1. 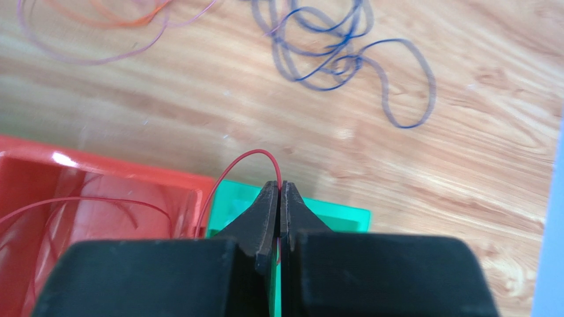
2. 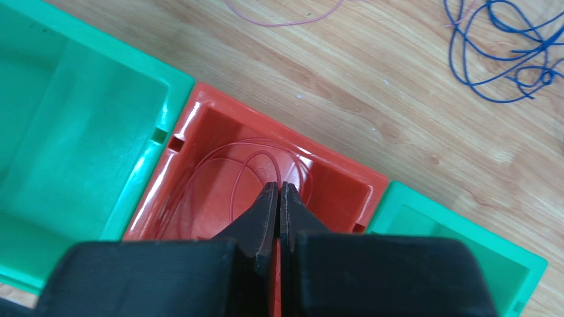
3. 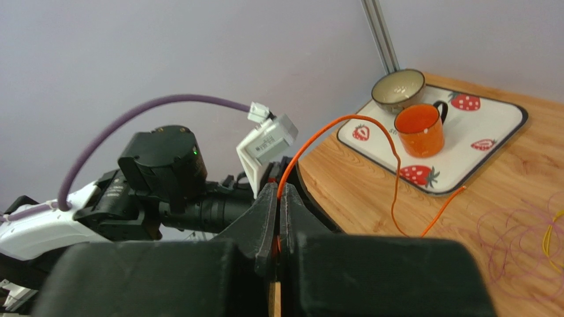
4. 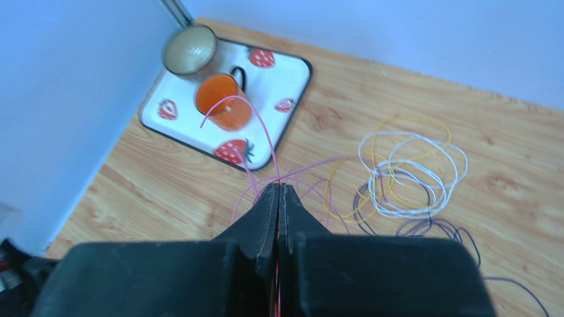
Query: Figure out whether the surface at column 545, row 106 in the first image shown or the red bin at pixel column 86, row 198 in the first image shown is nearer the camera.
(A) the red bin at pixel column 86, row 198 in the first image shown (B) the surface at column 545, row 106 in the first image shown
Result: (A) the red bin at pixel column 86, row 198 in the first image shown
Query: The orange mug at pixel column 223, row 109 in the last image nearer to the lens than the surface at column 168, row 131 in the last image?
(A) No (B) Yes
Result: (B) Yes
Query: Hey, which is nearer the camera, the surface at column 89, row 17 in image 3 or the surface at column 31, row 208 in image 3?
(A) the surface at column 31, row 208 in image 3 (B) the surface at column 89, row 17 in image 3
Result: (A) the surface at column 31, row 208 in image 3
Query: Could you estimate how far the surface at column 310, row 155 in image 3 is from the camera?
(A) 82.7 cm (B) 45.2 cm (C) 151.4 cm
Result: (A) 82.7 cm
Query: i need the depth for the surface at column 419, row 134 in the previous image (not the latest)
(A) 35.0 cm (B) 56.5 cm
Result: (B) 56.5 cm
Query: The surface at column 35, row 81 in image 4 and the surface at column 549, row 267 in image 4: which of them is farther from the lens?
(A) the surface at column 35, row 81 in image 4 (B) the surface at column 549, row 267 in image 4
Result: (A) the surface at column 35, row 81 in image 4
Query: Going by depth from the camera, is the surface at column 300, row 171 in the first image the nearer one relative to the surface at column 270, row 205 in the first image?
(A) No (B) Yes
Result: (A) No
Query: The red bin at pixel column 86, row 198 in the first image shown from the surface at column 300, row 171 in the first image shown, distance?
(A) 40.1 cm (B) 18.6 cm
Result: (B) 18.6 cm
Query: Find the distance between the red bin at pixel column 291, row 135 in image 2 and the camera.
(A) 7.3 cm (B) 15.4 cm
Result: (B) 15.4 cm
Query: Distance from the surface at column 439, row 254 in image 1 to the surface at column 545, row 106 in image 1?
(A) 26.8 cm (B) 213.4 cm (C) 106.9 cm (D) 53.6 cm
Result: (D) 53.6 cm
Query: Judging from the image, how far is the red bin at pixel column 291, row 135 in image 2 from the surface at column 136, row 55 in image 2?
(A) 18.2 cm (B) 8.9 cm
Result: (B) 8.9 cm
